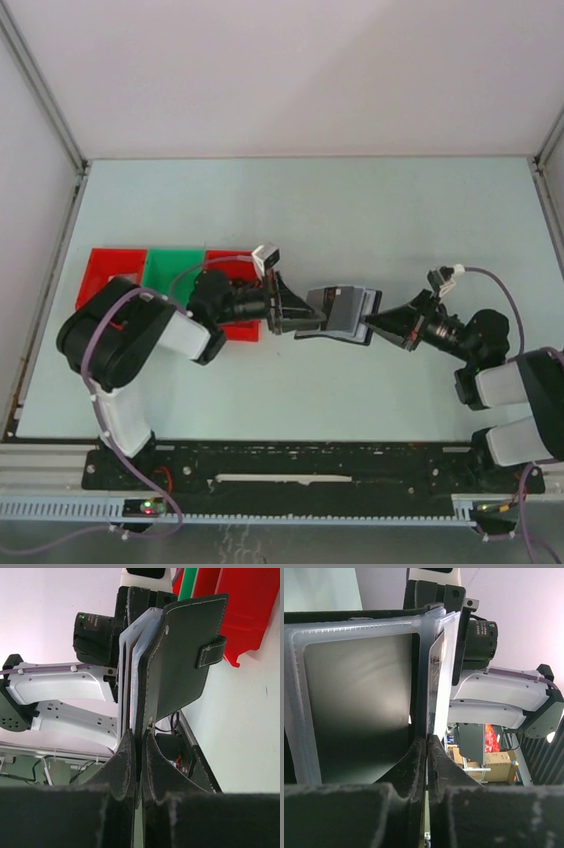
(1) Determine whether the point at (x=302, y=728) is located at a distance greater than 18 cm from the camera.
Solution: no
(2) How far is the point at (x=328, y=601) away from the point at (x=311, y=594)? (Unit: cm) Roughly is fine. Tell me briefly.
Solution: Close to 6 cm.
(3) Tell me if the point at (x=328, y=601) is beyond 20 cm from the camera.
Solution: yes
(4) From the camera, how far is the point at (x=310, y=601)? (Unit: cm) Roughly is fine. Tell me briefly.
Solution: 34 cm from the camera.
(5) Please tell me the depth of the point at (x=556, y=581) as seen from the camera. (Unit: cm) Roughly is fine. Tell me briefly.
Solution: It's 63 cm away.
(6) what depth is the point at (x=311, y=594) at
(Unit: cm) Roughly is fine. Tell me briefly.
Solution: The point at (x=311, y=594) sits about 34 cm away.
